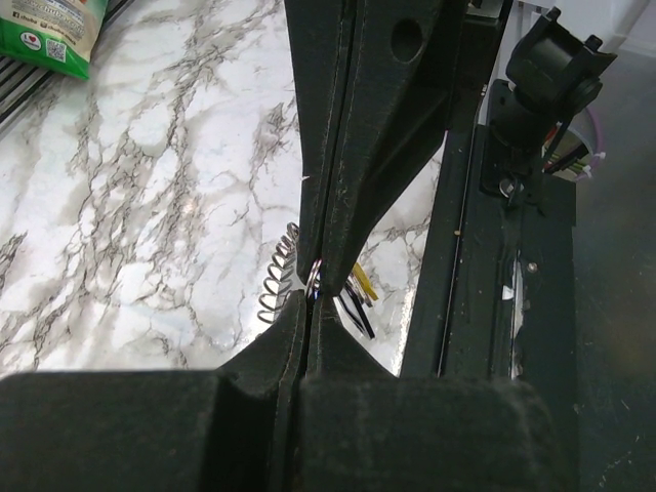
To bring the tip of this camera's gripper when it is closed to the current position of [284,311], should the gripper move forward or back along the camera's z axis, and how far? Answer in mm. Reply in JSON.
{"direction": "back", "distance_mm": 26}

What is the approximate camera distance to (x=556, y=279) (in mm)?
416

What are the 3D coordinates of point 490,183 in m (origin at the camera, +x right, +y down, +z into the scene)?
(0.185, -0.077, 0.462)

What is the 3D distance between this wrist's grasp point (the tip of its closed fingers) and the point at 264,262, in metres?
0.250

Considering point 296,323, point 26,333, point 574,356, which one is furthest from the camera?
point 574,356

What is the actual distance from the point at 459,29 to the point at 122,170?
15.92 inches

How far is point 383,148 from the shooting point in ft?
0.419

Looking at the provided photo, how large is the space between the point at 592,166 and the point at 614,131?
87 millimetres

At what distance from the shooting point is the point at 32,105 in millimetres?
452

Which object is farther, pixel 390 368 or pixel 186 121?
pixel 186 121

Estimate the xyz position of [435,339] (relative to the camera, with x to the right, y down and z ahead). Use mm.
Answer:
(99, 84, 379)

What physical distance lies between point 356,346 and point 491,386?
0.202 ft

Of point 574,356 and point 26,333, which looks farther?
point 574,356

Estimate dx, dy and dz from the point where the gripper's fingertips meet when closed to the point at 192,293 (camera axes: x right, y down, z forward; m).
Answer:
(-0.122, 0.021, 0.222)

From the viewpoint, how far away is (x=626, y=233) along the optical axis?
45.5 cm

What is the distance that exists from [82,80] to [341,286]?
0.504 m

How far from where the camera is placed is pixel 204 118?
1.545 feet

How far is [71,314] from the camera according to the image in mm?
350

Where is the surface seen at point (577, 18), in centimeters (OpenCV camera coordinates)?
(22.6, -21.2, 36.3)

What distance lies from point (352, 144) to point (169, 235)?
0.327 metres

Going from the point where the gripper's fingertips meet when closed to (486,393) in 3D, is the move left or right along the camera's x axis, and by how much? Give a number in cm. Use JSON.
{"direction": "right", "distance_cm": 1.9}

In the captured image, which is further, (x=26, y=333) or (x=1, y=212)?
(x=1, y=212)

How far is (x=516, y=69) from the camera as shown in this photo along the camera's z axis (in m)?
0.411

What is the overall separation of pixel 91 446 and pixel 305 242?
0.334 ft

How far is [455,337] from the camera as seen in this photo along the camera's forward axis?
380 millimetres

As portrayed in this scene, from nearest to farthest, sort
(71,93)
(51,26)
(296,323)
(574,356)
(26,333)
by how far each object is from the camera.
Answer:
(296,323) < (26,333) < (574,356) < (51,26) < (71,93)

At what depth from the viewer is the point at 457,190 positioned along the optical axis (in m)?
0.467
